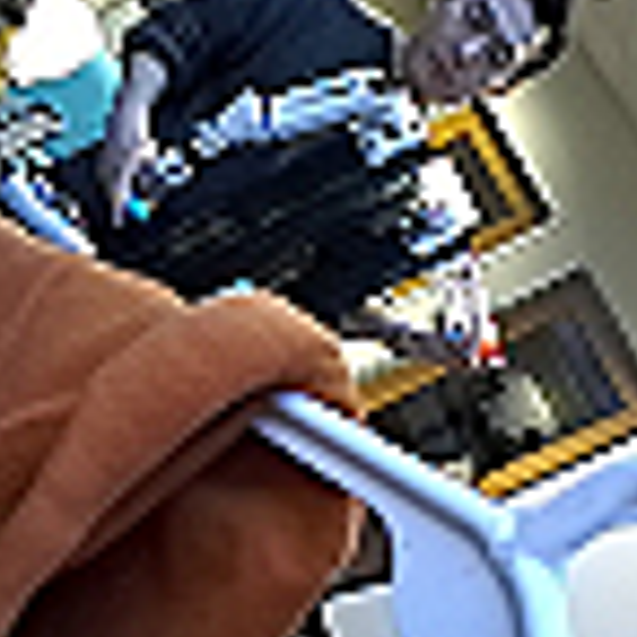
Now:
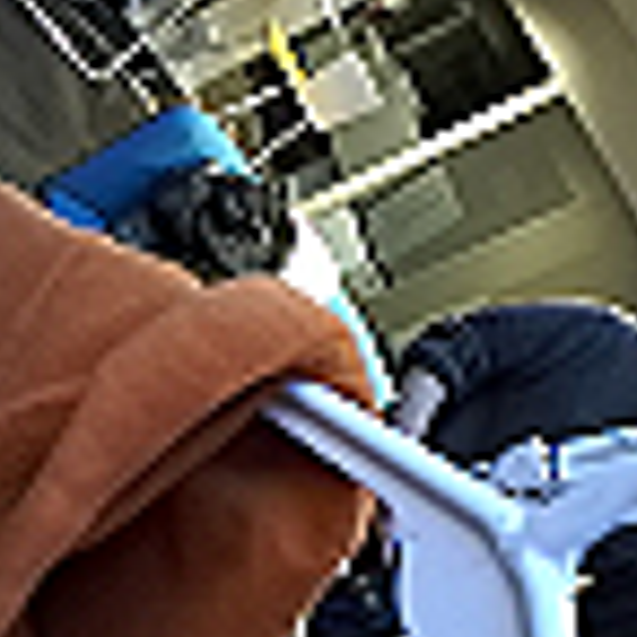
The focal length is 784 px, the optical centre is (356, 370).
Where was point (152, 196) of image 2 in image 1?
out of view
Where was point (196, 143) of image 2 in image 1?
out of view
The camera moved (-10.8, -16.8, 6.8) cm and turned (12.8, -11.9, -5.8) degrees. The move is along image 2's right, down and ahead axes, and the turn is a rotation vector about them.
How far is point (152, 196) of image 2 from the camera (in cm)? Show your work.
Match in image 1: out of view, so can't triangulate
Depth ≈ 159.9 cm
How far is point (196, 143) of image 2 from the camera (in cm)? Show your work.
Match in image 1: out of view, so can't triangulate
Depth ≈ 162.8 cm
